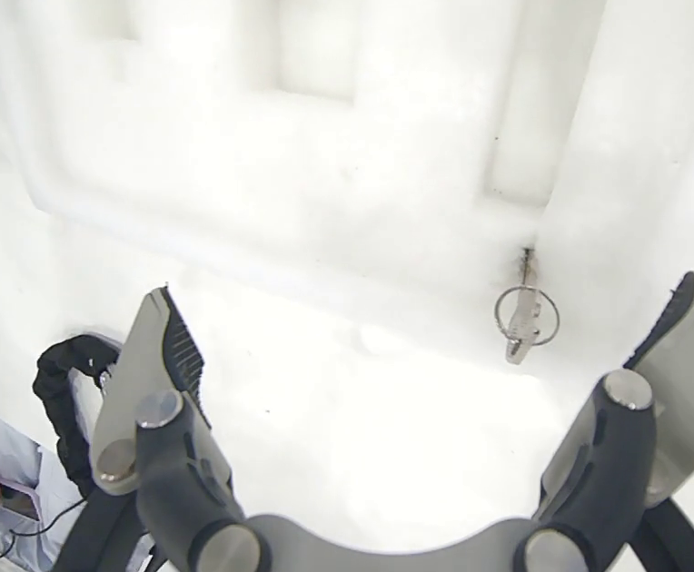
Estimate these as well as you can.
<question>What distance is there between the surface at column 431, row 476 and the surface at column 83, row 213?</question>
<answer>About 242 millimetres</answer>
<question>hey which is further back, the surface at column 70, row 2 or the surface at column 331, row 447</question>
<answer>The surface at column 331, row 447</answer>
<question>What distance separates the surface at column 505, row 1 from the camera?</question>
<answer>About 115 millimetres</answer>
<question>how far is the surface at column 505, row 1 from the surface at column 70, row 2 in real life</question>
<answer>About 181 millimetres</answer>
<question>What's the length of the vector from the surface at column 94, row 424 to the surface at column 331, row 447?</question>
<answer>About 281 millimetres</answer>
